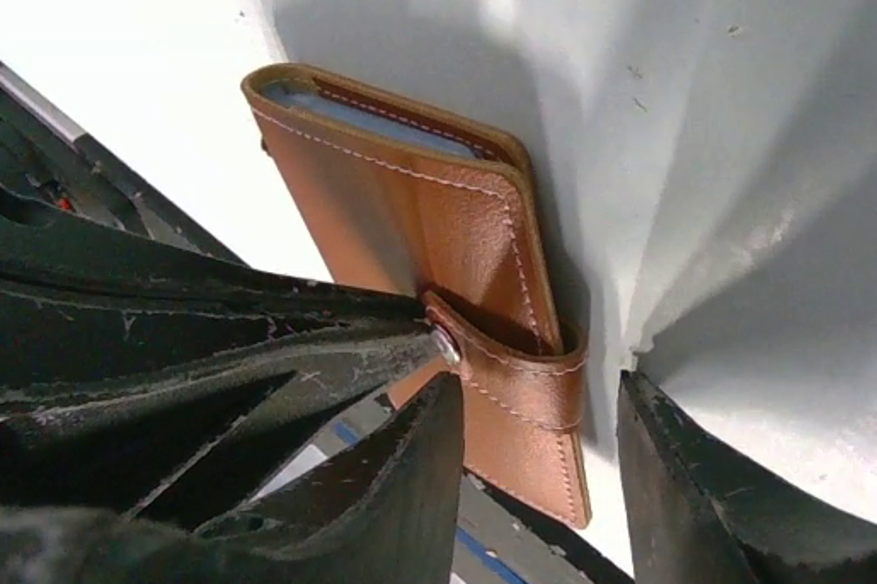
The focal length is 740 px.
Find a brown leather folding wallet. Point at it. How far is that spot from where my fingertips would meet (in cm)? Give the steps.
Where the fingertips would meet: pixel (539, 384), depth ≈ 14.9 cm
Brown leather folding wallet: pixel (407, 177), depth ≈ 13.1 cm
Ahead = object depth − fingertip depth = 13.1 − 14.9 = -1.8 cm
Right of the fingertips ≈ -2.4 cm
Down from the fingertips ≈ -3.9 cm
Total distance = √(ahead² + right² + down²) = √((-1.8)² + (-2.4)² + (-3.9)²) = 4.9 cm
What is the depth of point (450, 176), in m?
0.12
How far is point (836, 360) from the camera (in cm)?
10.8
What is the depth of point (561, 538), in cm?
23.7
